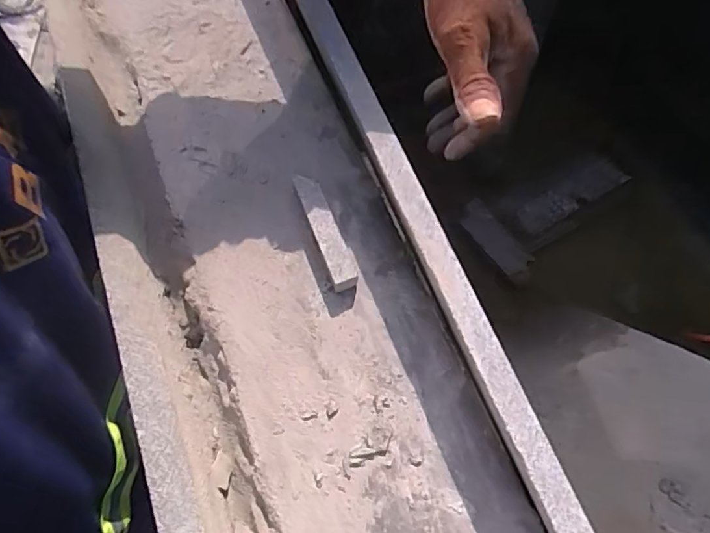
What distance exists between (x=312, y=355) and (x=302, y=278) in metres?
0.058

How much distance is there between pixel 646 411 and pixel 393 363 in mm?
883

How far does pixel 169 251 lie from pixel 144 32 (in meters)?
0.217

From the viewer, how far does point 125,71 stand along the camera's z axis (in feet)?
1.502

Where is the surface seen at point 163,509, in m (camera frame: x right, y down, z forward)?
(-0.105, 0.133, 0.272)

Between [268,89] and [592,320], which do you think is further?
[592,320]

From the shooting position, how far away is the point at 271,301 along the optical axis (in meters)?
0.370

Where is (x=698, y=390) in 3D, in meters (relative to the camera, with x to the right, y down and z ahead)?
(0.673, 0.243, 1.038)

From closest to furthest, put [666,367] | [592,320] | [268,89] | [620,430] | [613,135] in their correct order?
[268,89], [620,430], [666,367], [592,320], [613,135]

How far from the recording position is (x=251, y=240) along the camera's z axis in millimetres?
385

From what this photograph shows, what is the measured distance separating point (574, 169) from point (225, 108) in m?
1.504

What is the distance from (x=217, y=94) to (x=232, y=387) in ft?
0.816

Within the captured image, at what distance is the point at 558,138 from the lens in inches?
65.75

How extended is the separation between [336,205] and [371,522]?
0.224 meters

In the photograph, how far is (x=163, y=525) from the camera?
0.269 metres

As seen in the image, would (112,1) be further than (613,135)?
No

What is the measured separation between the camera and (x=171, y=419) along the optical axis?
0.992 feet

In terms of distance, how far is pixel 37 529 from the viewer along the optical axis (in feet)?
0.833

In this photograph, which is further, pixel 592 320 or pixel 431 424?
pixel 592 320

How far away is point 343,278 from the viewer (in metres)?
0.357

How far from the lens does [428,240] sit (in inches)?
12.67

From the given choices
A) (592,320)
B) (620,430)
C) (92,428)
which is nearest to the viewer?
(92,428)

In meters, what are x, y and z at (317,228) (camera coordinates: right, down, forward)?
(-0.028, -0.028, 0.370)
